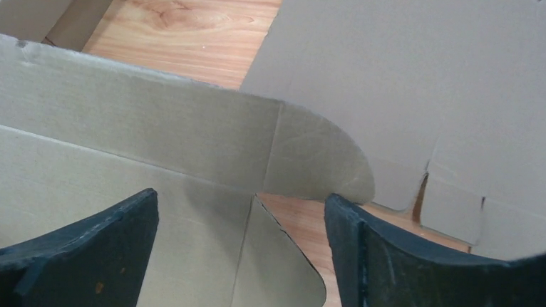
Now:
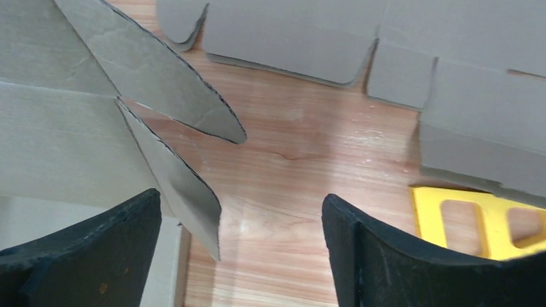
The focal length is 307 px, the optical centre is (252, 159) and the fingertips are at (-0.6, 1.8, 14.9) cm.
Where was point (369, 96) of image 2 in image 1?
[422, 226]
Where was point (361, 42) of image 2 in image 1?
[412, 174]
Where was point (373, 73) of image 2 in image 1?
[424, 203]
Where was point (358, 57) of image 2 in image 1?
[410, 187]
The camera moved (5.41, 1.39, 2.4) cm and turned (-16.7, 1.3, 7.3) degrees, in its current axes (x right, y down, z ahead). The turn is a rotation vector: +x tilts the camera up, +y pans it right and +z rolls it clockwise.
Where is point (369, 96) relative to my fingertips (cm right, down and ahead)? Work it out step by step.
Match in image 1: (422, 226)
Lens distortion: small
With the camera's turn undone = (422, 226) rotated by (16.7, -1.3, -7.3) degrees = (413, 114)
Parallax in x = 413 - 369 = 44 px
Pixels from centre = 413 - 252 = 161 px
Depth = (focal length · move right - pixels from centre · move ahead) / parallax = (307 · 5.41 - 161 · 2.4) / 44 = (1660.87 - 386.4) / 44 = 1274.47 / 44 = 29.0 cm
Right of the camera = (x - centre x) · depth / focal length = (369 - 252) · 29.0 / 307 = 11.1 cm
Down from the camera = (y - centre y) · depth / focal length = (96 - 159) · 29.0 / 307 = -6.0 cm
Offset = (right, down, depth) - fingertips = (11.1, -6.0, 29.0) - (-0.6, 1.8, 14.9) = (11.7, -7.8, 14.1) cm
Would closing now pinch that exact spot? no
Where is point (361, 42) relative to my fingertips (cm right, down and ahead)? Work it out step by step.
Match in image 1: (412, 174)
Lens distortion: small
With the camera's turn undone = (412, 174) rotated by (16.7, -1.3, -7.3) degrees = (404, 63)
Parallax in x = 404 - 361 = 43 px
Pixels from centre = 404 - 252 = 152 px
Depth = (focal length · move right - pixels from centre · move ahead) / parallax = (307 · 5.41 - 152 · 2.4) / 43 = (1660.87 - 364.8) / 43 = 1296.07 / 43 = 30.1 cm
Right of the camera ≈ 10.8 cm
Down from the camera ≈ -11.7 cm
Offset = (right, down, depth) - fingertips = (10.8, -11.7, 30.1) - (-0.6, 1.8, 14.9) = (11.4, -13.5, 15.2) cm
Would closing now pinch that exact spot? no
